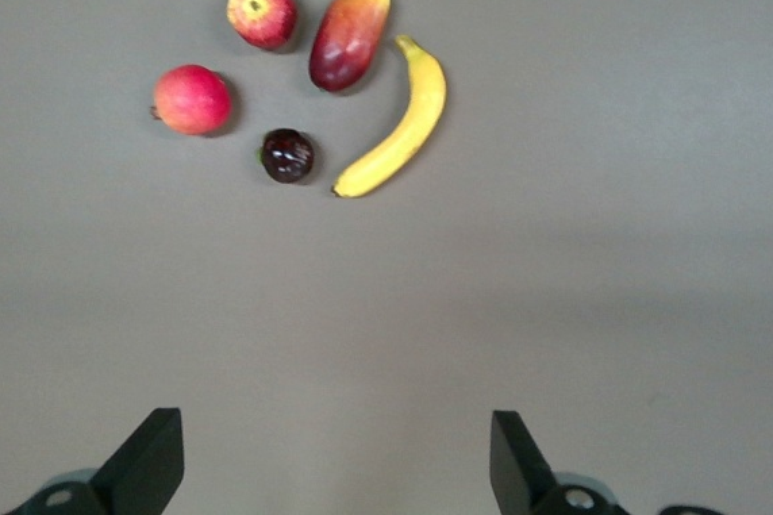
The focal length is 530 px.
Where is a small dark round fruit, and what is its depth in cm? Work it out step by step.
Position in the image: (288, 152)
Edge pixels: (260, 156), (314, 156)
Apparent size = 314 − 260 = 54 px
True size ≈ 5.9 cm
Depth = focal length × true size ÷ apparent size = 530 × 5.9 ÷ 54 = 57.9 cm
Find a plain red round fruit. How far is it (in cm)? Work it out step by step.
Position in the image: (192, 95)
Edge pixels: (154, 100), (230, 100)
Apparent size = 230 − 154 = 76 px
True size ≈ 7.9 cm
Depth = focal length × true size ÷ apparent size = 530 × 7.9 ÷ 76 = 55.1 cm
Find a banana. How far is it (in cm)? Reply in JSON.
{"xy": [381, 162], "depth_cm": 57.2}
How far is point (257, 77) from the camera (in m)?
0.61
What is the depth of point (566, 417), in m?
0.64
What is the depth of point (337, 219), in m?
0.63
